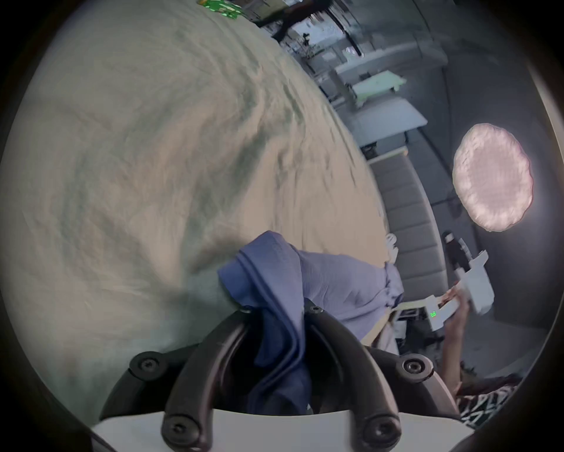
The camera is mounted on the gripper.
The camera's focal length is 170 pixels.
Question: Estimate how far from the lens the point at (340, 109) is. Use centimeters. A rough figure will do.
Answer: 342

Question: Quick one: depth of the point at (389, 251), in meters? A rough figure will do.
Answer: 0.77

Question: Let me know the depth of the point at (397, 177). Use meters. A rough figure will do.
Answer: 1.05

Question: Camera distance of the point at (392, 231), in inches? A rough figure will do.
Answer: 39

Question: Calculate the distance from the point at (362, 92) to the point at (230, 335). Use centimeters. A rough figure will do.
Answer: 448

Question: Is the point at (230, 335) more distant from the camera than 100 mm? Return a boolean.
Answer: false

